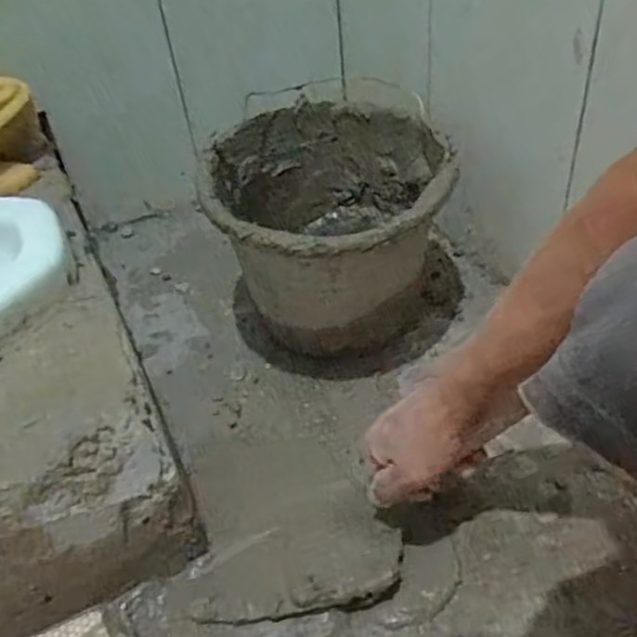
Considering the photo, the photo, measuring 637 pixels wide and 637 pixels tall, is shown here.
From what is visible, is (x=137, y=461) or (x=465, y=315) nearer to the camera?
(x=137, y=461)

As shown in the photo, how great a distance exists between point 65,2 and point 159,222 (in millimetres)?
324

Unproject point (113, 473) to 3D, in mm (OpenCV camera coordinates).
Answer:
(-145, 110, 468)

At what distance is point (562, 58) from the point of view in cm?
74.3

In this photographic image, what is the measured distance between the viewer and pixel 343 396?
0.704 metres

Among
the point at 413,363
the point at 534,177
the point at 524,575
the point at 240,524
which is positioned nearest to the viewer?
the point at 524,575

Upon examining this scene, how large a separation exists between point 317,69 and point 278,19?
194mm

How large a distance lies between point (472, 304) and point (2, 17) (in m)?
0.728

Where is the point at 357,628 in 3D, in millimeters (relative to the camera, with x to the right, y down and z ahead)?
(30, 239, 507)

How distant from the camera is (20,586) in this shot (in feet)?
1.564

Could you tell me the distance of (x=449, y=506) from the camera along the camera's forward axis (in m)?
0.578

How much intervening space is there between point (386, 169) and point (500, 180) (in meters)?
0.149

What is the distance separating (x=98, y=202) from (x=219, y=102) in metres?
0.441

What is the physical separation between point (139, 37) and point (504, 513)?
2.978 ft

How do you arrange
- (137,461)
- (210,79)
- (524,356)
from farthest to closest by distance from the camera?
1. (210,79)
2. (137,461)
3. (524,356)

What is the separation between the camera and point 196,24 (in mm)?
1105

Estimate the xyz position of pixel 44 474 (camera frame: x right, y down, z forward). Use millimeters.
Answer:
(-185, 105, 444)

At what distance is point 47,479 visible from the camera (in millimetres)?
444

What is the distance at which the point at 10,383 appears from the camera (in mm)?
491

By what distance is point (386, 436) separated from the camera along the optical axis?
49.6 centimetres

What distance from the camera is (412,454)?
0.476 metres

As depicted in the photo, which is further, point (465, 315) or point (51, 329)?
point (465, 315)

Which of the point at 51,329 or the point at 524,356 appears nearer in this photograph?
the point at 524,356
